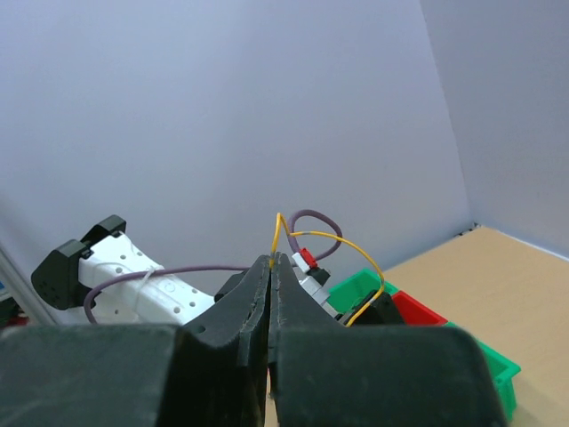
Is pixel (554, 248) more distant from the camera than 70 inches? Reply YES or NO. NO
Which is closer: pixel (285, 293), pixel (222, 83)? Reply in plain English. Pixel (285, 293) is closest.
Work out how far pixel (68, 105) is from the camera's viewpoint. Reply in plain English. The camera is 26.3 inches from pixel (68, 105).
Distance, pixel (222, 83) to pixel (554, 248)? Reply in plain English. They're about 29.7 inches apart.
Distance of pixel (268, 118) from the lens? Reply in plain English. Depth: 29.6 inches.
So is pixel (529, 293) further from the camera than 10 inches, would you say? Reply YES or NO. YES
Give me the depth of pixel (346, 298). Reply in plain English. Estimated at 29.6 inches.
